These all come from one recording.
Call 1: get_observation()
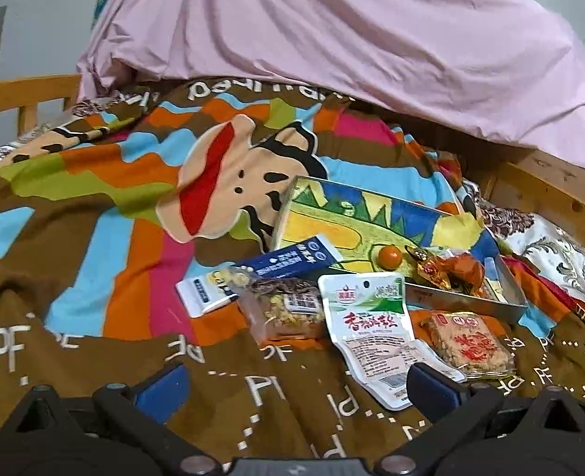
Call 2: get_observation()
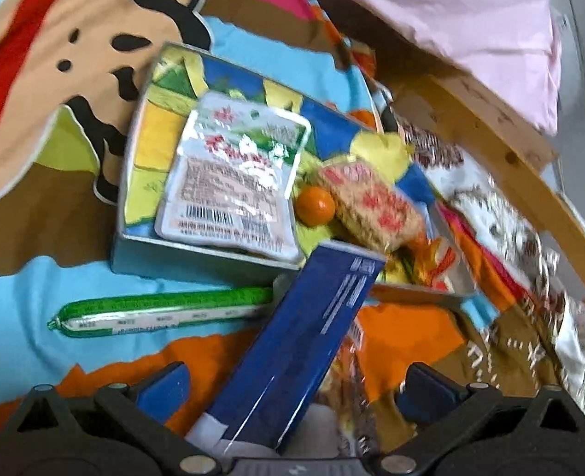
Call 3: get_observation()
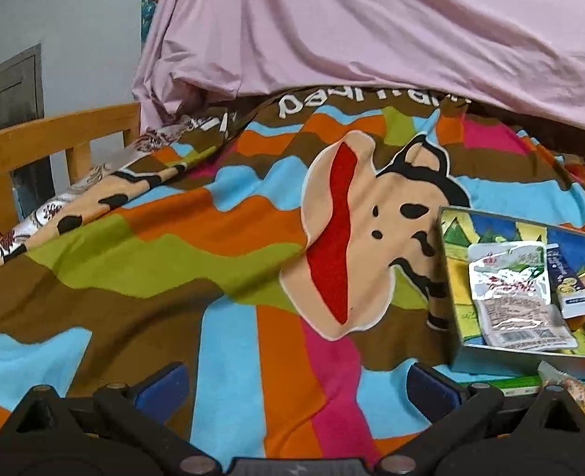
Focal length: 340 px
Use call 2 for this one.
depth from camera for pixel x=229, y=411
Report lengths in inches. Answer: 5.1
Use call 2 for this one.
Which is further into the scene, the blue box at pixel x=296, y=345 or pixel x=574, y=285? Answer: pixel x=574, y=285
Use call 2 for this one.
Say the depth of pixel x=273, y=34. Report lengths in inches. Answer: 15.9
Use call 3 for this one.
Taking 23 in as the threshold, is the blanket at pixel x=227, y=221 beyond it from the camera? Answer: no
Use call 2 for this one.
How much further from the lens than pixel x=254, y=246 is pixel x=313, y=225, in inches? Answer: 2.9
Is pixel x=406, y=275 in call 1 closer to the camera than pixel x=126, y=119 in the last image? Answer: yes
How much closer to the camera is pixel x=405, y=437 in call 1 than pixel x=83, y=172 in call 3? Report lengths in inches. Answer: 10.7
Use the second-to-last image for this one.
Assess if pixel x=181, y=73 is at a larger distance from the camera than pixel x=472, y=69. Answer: no
